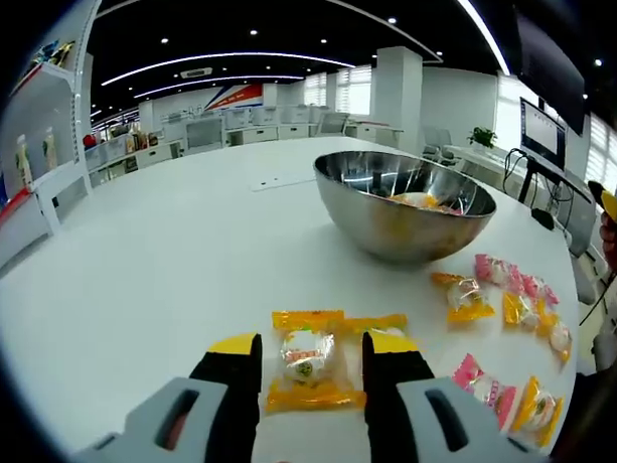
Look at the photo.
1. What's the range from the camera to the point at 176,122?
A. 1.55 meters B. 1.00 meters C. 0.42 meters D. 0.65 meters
A
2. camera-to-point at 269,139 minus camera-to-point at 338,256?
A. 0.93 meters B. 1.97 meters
B
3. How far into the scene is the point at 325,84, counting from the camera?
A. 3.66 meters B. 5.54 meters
B
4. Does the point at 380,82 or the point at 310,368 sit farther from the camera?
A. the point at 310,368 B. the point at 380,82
B
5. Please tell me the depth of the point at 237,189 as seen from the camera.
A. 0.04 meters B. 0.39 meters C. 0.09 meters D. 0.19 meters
B
